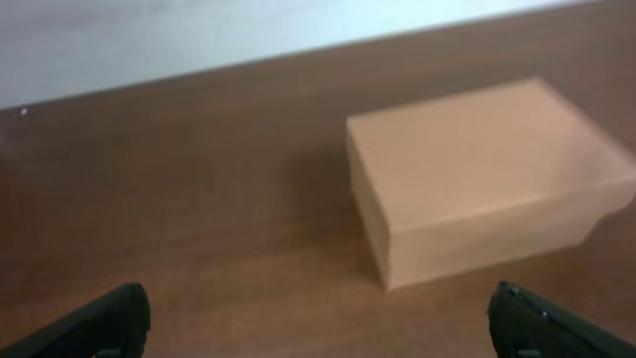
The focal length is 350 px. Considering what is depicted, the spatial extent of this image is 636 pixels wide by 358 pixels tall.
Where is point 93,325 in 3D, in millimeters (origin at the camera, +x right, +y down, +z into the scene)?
(-48, 31, 74)

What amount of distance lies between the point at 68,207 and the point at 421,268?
43.3 cm

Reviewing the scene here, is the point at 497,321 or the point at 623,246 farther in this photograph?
the point at 623,246

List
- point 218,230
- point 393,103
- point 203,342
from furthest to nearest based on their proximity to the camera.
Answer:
point 393,103, point 218,230, point 203,342

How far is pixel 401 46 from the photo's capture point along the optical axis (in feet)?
2.007

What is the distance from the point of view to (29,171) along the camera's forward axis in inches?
19.67

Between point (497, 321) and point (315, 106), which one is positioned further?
point (315, 106)

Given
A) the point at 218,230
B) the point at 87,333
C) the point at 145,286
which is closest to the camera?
the point at 87,333

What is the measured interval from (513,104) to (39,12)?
69.0 cm

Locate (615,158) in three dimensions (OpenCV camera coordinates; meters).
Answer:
(0.227, -0.016, 0.259)

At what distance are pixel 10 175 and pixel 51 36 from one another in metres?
0.242

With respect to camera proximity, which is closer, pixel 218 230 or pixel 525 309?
pixel 525 309

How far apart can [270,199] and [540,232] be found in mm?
272

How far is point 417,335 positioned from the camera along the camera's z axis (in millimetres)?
288

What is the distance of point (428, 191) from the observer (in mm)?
258

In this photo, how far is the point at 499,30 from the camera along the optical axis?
0.611 meters

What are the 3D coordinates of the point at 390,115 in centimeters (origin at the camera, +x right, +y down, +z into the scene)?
(6.8, -5.9, 32.6)

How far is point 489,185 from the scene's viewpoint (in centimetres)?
25.6

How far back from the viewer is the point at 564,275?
30.6 cm

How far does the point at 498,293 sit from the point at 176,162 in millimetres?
455

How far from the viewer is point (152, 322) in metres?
0.325

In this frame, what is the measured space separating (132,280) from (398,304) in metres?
0.268

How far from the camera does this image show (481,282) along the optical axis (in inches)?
12.24
